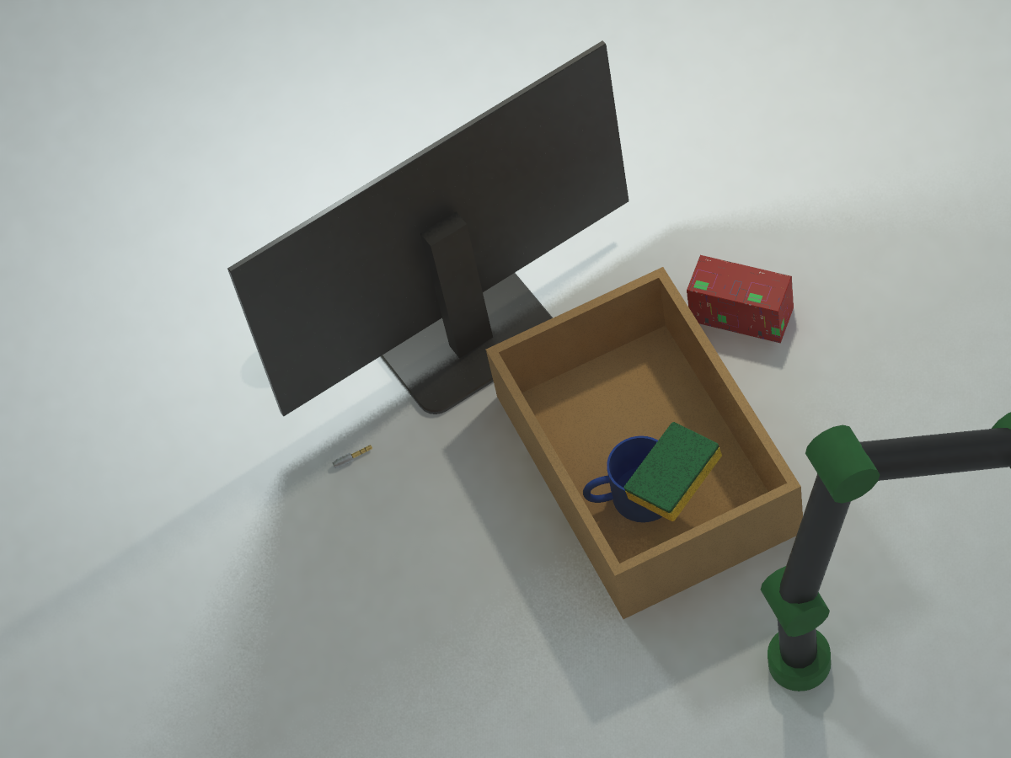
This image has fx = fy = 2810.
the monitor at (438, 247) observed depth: 3.58 metres.
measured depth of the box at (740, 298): 3.71 metres.
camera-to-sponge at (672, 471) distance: 3.54 metres.
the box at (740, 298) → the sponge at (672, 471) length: 0.30 metres.
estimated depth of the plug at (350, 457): 3.73 metres.
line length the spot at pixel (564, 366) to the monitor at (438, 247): 0.29 metres.
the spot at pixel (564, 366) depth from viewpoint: 3.76 metres.
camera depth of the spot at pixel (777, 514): 3.53 metres.
